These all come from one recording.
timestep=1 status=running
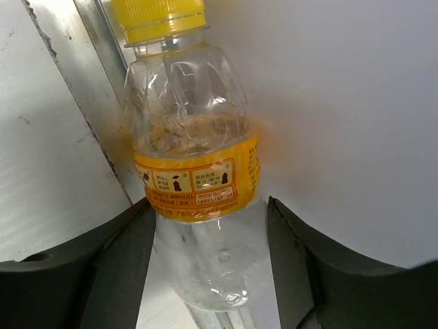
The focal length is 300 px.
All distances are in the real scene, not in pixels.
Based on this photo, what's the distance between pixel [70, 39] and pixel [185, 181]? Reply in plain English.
The distance separating pixel [70, 39] and pixel [185, 181] is roughly 2.6in.
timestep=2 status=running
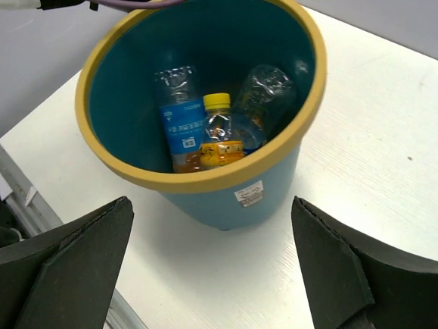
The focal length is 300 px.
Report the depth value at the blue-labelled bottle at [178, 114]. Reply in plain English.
The depth of the blue-labelled bottle at [178, 114] is 14.7in.
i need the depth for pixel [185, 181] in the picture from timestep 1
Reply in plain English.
The z-distance from the camera to pixel [185, 181] in the picture from timestep 1 is 4.5in.
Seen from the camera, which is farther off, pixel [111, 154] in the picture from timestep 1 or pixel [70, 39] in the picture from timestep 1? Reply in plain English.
Of pixel [111, 154] in the picture from timestep 1 and pixel [70, 39] in the picture from timestep 1, the camera is farther from pixel [111, 154] in the picture from timestep 1.
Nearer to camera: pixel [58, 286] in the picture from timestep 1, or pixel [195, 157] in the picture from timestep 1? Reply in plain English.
Between pixel [58, 286] in the picture from timestep 1 and pixel [195, 157] in the picture from timestep 1, the one closer to the camera is pixel [58, 286] in the picture from timestep 1.
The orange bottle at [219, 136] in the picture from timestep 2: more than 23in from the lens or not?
No.
